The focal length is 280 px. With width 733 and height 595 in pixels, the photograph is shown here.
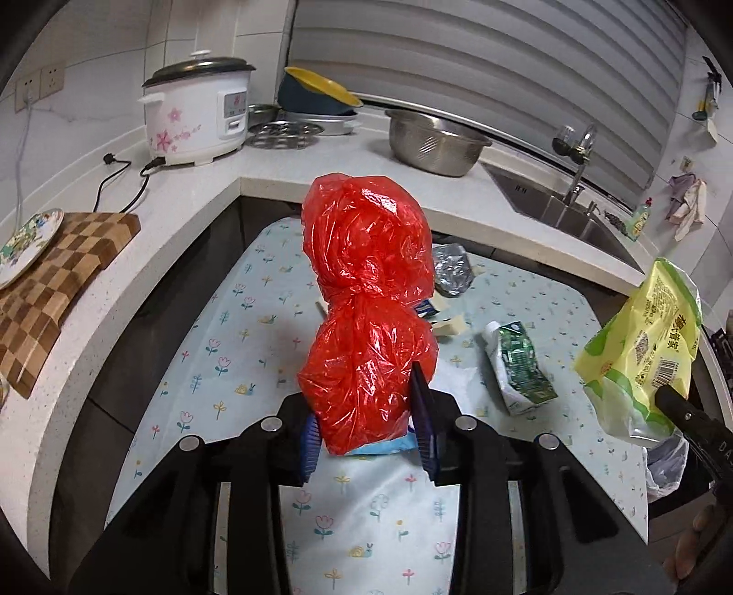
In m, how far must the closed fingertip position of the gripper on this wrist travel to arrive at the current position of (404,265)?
0.05

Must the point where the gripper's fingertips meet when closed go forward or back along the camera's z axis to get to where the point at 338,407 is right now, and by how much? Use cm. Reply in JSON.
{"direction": "back", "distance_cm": 3.8}

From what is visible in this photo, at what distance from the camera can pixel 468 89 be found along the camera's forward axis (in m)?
0.74

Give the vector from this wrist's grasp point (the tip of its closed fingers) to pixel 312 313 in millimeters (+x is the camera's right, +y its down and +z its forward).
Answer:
(-69, -15, 217)

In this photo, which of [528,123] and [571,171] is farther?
[571,171]

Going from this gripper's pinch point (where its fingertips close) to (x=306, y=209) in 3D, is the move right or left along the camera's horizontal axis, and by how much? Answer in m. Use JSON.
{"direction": "left", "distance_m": 0.032}

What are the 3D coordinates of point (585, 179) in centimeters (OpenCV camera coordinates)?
(94.0, -50.8, 86.9)

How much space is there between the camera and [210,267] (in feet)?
1.40

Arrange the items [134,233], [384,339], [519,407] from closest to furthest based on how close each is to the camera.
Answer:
[384,339] → [519,407] → [134,233]

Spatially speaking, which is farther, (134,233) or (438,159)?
(438,159)

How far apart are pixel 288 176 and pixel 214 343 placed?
1.057ft

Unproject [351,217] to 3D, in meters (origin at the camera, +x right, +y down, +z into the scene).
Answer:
(-0.008, -0.037, 0.128)

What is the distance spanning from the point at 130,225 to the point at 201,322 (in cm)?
17.4

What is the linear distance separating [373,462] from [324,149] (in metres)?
0.64

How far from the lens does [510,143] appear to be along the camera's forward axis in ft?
2.81

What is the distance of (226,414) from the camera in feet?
0.77

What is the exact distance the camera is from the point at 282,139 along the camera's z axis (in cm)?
60.1

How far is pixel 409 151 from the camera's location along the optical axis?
22.87 inches

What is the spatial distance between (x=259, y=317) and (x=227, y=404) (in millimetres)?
119

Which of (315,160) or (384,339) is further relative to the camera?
(315,160)

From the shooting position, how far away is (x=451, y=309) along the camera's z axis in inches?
15.31

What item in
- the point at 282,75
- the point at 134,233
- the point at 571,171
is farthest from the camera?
the point at 571,171

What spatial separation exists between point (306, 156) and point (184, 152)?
26.7 cm

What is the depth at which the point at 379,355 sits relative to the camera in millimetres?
104

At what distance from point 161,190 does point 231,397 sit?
1.288ft

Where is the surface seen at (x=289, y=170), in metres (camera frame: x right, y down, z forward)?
(-0.149, -0.243, 0.486)

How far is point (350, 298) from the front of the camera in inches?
4.73
